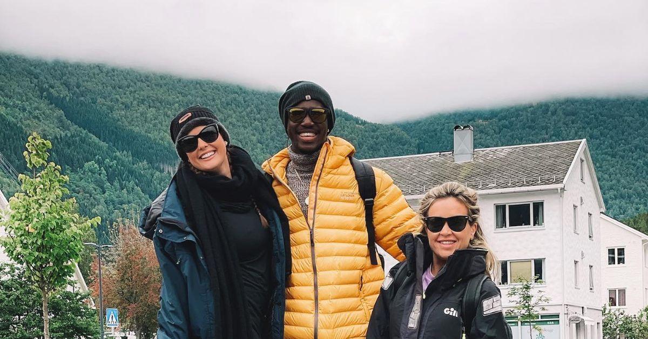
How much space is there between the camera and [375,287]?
472cm

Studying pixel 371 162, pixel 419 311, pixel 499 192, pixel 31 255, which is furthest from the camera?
pixel 371 162

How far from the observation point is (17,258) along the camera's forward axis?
1941cm

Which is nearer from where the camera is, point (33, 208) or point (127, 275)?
point (33, 208)

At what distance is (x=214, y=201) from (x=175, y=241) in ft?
1.22

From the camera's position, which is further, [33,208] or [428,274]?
[33,208]

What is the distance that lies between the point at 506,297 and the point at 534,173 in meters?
5.68

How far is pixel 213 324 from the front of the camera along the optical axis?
421 cm

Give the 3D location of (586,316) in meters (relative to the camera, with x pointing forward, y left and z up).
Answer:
(38.53, -11.72, -6.56)

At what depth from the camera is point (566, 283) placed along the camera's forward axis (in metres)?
36.1

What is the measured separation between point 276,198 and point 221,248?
54 cm

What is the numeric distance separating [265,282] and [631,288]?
203ft

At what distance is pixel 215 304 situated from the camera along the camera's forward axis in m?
4.21

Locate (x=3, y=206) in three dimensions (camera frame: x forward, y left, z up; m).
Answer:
(38.91, 14.47, -1.67)

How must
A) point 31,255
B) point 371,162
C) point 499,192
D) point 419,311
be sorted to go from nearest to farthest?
point 419,311 → point 31,255 → point 499,192 → point 371,162

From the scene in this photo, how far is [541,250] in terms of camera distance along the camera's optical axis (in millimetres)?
36344

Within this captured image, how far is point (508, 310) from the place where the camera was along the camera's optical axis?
3466cm

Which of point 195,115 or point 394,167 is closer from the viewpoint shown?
point 195,115

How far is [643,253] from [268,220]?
201ft

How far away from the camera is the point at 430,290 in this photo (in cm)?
405

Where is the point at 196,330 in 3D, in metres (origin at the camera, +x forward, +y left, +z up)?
(4.23, 0.63, -0.79)

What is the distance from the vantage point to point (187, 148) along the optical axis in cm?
451

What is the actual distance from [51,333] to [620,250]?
4804 centimetres
